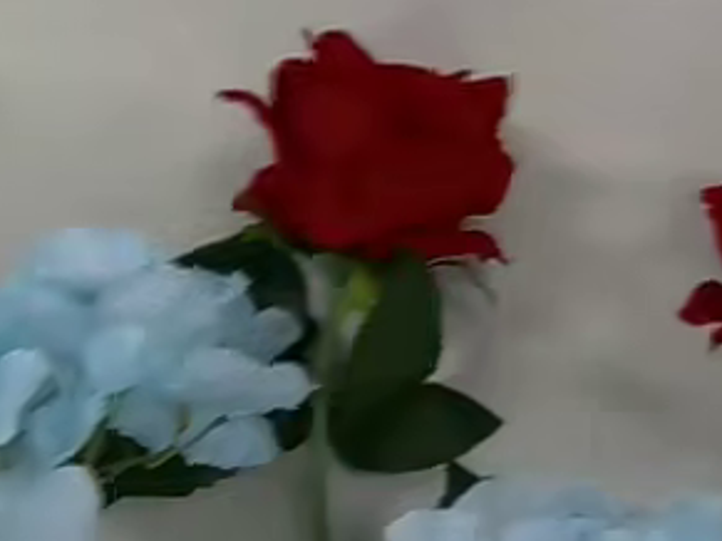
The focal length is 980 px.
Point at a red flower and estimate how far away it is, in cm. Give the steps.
Position in the image: (358, 155)
Opposite edges: (269, 133), (512, 169)
Apparent span = √((512 - 269)² + (169 - 133)²) = 246 px
Actual span ≈ 6.7 cm
Distance from the camera = focal length · actual span / apparent span = 980 · 6.7 / 246 = 26.7 cm
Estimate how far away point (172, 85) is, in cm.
34.7
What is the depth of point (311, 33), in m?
0.329
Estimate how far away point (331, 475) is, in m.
0.339
